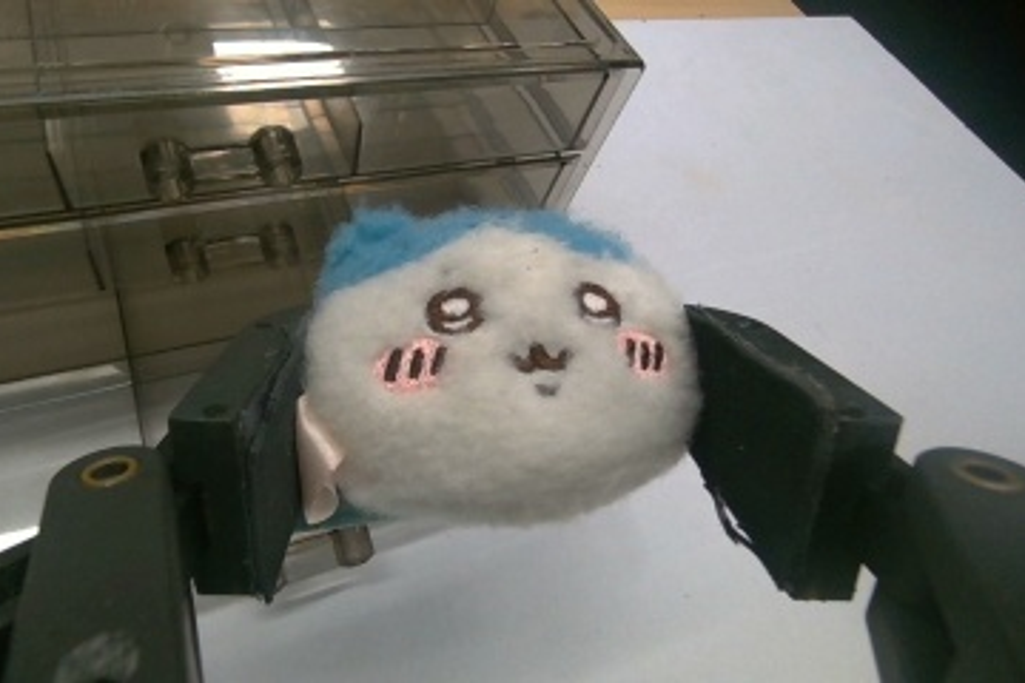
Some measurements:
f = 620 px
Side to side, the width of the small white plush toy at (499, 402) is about 5 centimeters.
